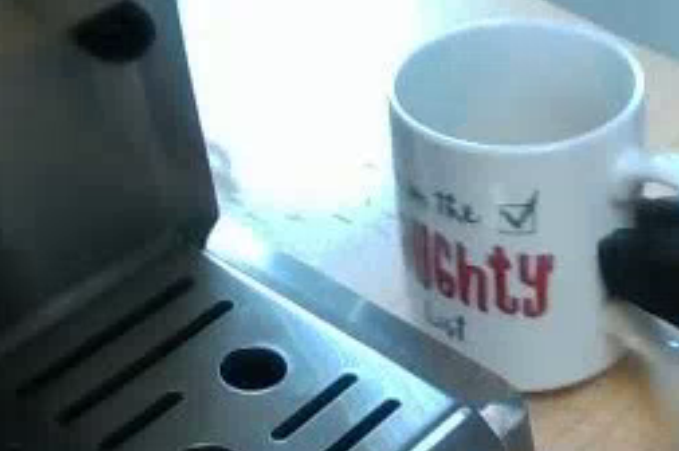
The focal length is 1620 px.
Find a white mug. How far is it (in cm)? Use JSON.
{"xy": [519, 159], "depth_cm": 46.8}
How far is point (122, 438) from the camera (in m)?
0.439
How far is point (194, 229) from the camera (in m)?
0.500
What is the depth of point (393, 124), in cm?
49.2
